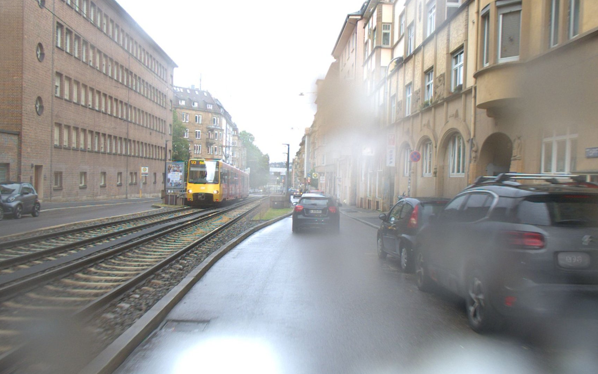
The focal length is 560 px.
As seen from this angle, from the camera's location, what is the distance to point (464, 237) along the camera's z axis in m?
7.22

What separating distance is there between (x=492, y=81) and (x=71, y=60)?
3451 cm

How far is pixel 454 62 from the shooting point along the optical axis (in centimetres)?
2386

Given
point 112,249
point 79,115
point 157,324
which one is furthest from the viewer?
point 79,115

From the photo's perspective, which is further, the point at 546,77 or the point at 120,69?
the point at 120,69

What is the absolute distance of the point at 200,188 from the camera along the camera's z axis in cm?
4234

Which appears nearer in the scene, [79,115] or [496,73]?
[496,73]

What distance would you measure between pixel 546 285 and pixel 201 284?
5.42 meters

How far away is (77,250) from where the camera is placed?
14.0 metres

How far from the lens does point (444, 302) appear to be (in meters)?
8.15

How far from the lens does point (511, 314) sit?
5917 mm

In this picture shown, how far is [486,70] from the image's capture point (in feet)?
55.7

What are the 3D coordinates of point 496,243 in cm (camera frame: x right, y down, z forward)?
(211, 57, 602)

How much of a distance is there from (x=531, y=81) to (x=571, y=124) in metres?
2.47

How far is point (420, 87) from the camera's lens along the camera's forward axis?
29.2 metres

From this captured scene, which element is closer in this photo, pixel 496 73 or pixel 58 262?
pixel 58 262

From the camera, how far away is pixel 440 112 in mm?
25311

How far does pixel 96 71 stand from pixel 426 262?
1746 inches

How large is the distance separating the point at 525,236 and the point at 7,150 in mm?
33406

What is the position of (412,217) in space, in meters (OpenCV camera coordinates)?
(2.27, 0.57, 11.21)

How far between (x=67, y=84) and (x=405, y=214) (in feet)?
121

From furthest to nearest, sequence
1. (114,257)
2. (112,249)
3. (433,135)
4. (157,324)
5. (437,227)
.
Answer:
(433,135), (112,249), (114,257), (437,227), (157,324)

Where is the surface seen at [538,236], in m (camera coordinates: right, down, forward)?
(2.50, 0.50, 5.88)
